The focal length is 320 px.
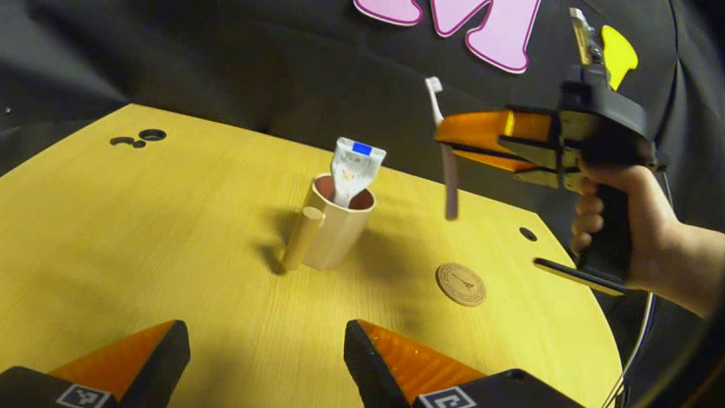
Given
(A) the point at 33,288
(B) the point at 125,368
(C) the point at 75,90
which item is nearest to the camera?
(B) the point at 125,368

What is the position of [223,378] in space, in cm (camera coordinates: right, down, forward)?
(-10.4, 17.2, 20.9)

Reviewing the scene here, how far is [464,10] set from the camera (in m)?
0.43

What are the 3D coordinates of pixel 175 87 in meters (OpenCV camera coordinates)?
(-0.364, -0.271, 0.511)

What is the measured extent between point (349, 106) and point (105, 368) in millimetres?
585

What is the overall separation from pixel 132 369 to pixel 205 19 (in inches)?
22.62

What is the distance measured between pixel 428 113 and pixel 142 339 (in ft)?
1.99

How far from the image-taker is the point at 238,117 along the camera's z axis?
585mm

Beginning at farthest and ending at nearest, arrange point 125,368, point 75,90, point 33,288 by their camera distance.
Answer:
point 75,90 → point 33,288 → point 125,368

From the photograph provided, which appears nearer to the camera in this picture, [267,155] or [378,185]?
[267,155]

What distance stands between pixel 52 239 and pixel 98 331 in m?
0.15

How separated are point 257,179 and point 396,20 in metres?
0.39

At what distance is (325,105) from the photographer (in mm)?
575

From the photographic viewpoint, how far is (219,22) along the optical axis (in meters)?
0.41

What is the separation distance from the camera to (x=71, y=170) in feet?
1.02

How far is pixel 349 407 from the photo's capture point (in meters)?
0.23

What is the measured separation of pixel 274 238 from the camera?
1.264 feet

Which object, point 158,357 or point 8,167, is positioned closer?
point 158,357

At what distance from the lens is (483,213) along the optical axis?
0.70 m

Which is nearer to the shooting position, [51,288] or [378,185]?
[51,288]

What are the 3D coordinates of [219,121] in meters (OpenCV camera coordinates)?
(-0.293, -0.200, 0.589)

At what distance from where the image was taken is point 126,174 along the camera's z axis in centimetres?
36.0

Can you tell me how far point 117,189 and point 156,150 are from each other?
0.446 feet
